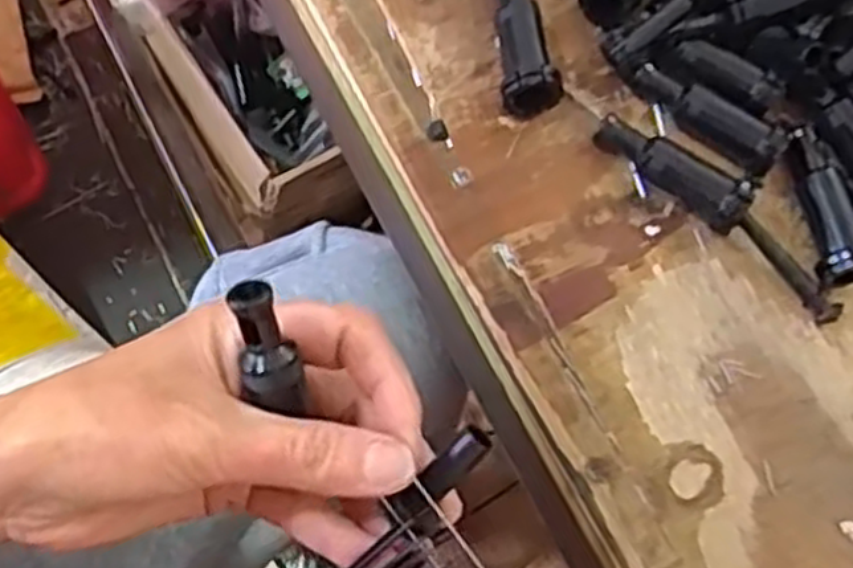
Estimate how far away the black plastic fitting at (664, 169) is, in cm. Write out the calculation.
Edge pixels: (605, 117), (745, 217)
True span ≈ 7.0 cm
Span in pixels = √((745 − 605)² + (217 − 117)²) = 172 px
Focal length ≈ 950 px
Distance = focal length × true span / span in pixels = 950 × 7.0 / 172 = 38.7 cm
